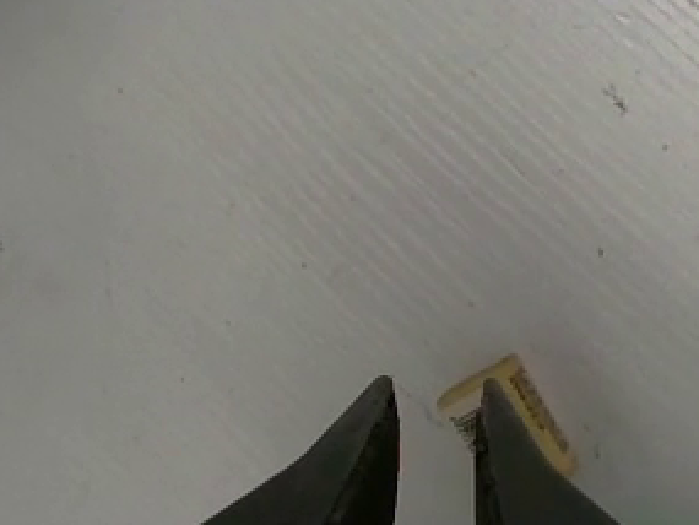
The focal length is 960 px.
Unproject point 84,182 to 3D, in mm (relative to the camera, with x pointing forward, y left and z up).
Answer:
(275, 71, 22)

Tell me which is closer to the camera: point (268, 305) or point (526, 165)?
point (526, 165)

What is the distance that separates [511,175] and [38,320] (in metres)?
0.143

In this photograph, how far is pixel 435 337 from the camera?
0.249 m

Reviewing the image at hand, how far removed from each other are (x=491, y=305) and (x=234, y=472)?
89 mm

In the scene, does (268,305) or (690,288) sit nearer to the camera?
(690,288)

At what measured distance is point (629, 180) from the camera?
0.746 feet

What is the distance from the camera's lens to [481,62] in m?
0.235

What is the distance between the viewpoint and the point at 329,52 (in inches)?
9.73

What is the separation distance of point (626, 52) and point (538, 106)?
0.97 inches

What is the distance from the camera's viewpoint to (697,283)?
8.86 inches

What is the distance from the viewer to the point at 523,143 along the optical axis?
23.4cm

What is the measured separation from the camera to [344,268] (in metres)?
0.254

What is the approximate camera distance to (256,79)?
0.255 metres

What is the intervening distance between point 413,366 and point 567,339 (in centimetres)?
4.1

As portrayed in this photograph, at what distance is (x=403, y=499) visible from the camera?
25.8 centimetres

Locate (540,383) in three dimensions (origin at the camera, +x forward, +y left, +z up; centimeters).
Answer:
(24.1, -4.9, -3.1)

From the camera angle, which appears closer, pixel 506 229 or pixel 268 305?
pixel 506 229

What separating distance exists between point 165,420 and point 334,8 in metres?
0.123

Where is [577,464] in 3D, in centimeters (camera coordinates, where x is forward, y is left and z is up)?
(23.9, -5.8, -5.2)

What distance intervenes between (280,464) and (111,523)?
58mm
